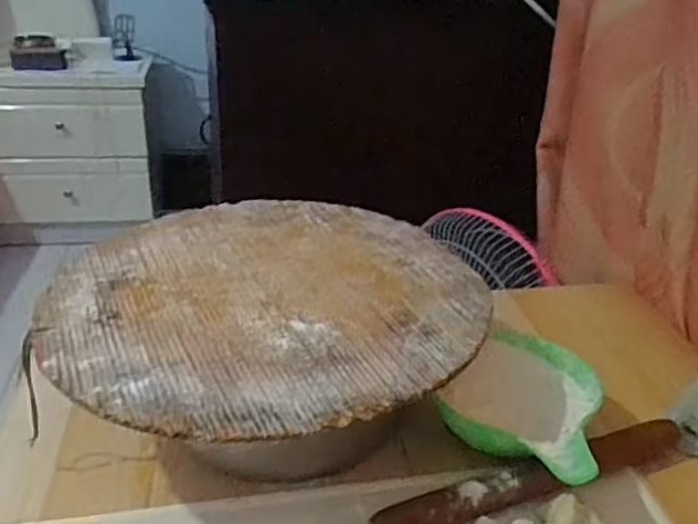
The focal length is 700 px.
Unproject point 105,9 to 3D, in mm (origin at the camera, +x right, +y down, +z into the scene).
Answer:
(-725, -752, 2102)

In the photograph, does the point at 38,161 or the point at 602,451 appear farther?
the point at 38,161

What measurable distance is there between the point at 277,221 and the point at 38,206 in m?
1.537

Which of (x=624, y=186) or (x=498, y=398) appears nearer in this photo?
(x=498, y=398)

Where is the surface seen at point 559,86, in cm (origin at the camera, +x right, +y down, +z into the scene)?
(29.2, -24.3, 96.4)

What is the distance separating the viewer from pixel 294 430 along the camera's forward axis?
0.440m

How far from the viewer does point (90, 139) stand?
194.4 cm

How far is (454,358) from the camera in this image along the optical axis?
51.4 cm

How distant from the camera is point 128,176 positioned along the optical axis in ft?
6.608

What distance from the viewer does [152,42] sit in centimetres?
216.9

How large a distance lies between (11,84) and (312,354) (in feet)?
5.558

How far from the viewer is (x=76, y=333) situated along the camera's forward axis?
1.742 feet

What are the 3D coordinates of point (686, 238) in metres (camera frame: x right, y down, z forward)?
(0.358, -0.025, 0.735)

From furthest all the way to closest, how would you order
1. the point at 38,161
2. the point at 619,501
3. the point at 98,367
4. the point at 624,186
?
1. the point at 38,161
2. the point at 624,186
3. the point at 619,501
4. the point at 98,367

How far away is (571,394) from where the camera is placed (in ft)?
2.004

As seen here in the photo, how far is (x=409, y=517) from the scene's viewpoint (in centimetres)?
51.4

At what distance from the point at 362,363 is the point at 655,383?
1.264 feet

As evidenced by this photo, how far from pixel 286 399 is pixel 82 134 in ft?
5.516

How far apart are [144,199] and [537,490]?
5.617ft

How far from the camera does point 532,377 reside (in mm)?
636

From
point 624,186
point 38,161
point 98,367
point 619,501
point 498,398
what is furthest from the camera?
point 38,161

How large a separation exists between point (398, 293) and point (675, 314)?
389 millimetres

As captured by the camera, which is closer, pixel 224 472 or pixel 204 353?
pixel 204 353
